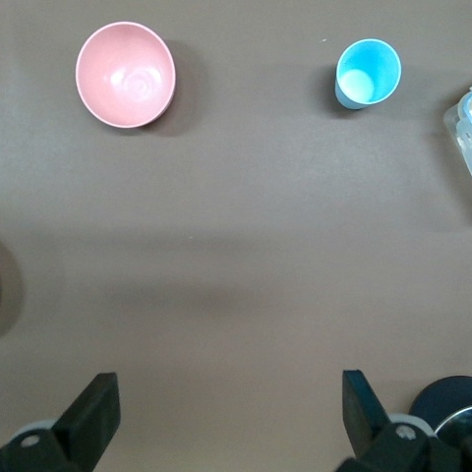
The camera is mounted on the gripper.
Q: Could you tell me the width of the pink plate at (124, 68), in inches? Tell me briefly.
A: The physical width of the pink plate at (124, 68) comes out to 5.2 in.
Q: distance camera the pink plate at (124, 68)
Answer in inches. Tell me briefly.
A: From where the picture was taken, the pink plate at (124, 68) is about 21.2 in away.
